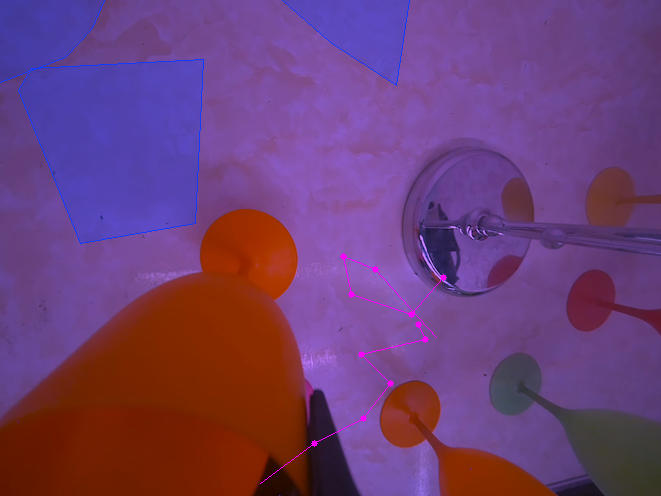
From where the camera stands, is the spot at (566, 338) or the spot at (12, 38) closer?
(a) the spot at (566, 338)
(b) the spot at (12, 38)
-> (b)
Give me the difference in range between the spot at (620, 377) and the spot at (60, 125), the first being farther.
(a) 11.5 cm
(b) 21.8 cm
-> (b)
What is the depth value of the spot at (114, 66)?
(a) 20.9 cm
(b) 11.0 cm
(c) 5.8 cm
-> (a)
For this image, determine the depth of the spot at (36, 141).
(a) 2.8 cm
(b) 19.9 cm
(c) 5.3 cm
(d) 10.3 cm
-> (b)
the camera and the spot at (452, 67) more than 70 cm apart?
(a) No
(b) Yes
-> (a)
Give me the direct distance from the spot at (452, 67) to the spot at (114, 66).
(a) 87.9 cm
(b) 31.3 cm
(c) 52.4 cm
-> (b)
